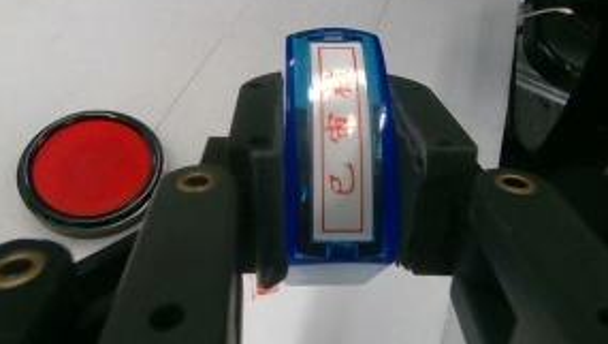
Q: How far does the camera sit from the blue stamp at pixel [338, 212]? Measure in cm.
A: 9.7 cm.
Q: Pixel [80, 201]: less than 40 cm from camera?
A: Yes.
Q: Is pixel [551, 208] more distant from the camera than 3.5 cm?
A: Yes.
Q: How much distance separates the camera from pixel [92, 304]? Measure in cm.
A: 6.8 cm.
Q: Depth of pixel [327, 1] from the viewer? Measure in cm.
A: 34.8 cm.
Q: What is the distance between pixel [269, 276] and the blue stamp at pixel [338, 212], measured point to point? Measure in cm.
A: 2.0 cm.
